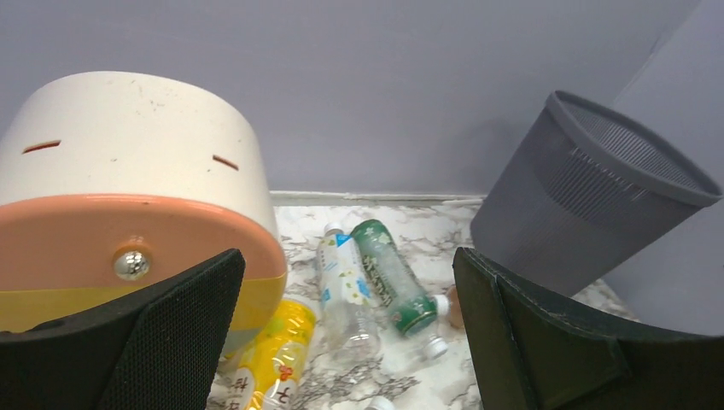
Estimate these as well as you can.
What lateral offset separates the yellow bottle @ column 270, row 371 from the gripper's fingertips (cm)? Answer: left by 8.7 centimeters
Moving forward 1.3 centimeters along where it's aimed, does the hand stay short of the yellow bottle @ column 270, row 371? Yes or no? Answer: yes
